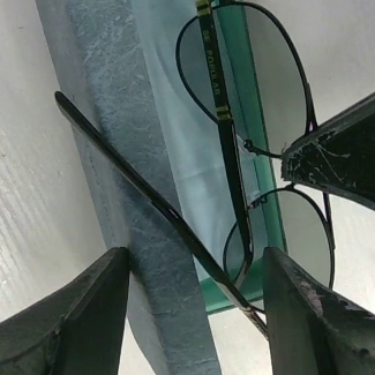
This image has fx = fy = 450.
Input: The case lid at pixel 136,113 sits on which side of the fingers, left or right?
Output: left
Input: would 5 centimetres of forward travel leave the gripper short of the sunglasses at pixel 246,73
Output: Yes
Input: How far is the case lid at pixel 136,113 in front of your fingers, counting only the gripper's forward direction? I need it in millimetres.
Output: 17
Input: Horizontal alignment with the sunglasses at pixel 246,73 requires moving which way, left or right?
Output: right
